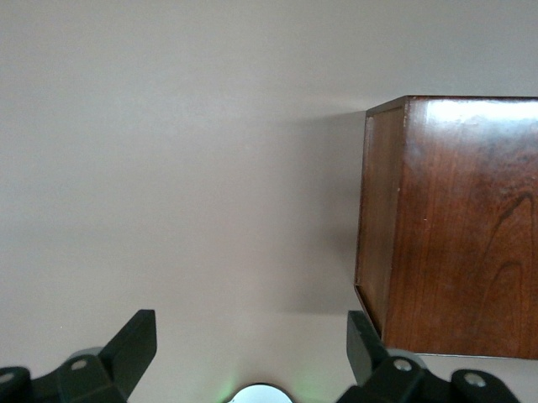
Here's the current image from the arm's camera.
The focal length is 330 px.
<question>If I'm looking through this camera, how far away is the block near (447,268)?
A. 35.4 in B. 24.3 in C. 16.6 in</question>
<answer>C.</answer>
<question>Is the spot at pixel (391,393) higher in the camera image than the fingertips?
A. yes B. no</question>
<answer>B.</answer>
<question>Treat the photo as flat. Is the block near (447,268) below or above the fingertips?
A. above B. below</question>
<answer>A.</answer>
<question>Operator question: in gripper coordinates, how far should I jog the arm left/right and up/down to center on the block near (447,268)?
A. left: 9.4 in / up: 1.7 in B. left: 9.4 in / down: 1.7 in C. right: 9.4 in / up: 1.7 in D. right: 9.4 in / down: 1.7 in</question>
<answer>D.</answer>
